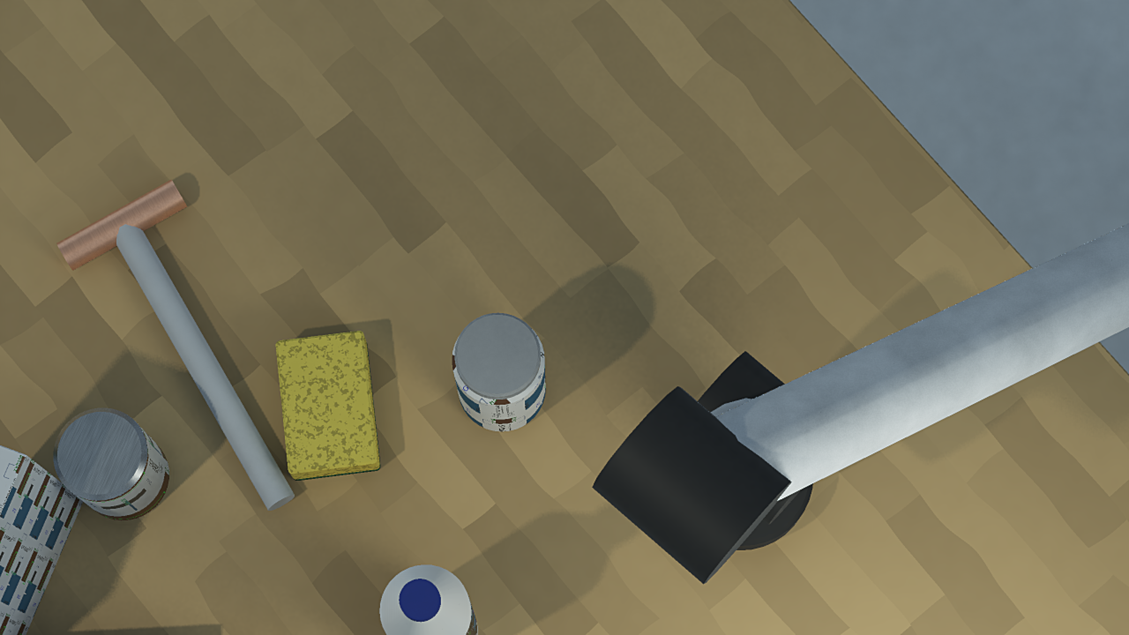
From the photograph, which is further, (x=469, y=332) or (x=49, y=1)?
(x=49, y=1)

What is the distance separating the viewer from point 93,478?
69.95 inches

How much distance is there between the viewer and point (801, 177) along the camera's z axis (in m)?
1.95

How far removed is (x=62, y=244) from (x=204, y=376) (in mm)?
168

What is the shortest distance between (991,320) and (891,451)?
13.27 inches

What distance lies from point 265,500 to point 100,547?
14.3cm

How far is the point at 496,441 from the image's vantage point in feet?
6.22

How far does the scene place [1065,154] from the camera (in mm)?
2887

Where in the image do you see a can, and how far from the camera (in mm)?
[111,464], 1779 mm

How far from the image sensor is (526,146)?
77.06 inches

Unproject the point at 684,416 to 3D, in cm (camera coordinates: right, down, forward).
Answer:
(7.7, 6.4, 147.1)

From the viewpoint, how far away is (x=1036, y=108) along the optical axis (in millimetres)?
2902

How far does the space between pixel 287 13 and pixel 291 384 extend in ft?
1.12

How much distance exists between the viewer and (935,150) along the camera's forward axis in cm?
288.9

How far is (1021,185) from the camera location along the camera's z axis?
287.7cm

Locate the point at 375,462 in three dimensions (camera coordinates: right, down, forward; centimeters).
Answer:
(-15.4, 11.8, 185.6)

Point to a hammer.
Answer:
[180, 326]

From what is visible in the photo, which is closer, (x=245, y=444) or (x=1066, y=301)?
(x=1066, y=301)

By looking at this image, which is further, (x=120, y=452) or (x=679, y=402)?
(x=120, y=452)
